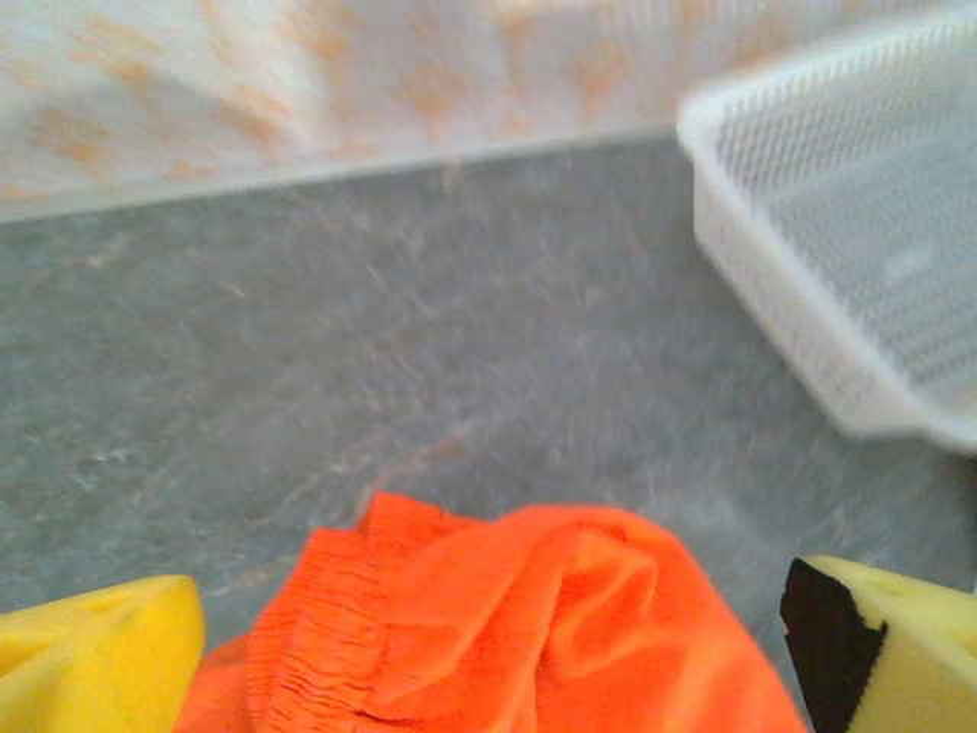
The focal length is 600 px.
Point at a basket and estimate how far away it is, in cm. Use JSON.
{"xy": [832, 156], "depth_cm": 49.1}
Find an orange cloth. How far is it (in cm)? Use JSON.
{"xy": [547, 619], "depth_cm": 25.5}
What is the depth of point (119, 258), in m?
0.46
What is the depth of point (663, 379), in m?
0.41
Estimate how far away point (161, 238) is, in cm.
46.7
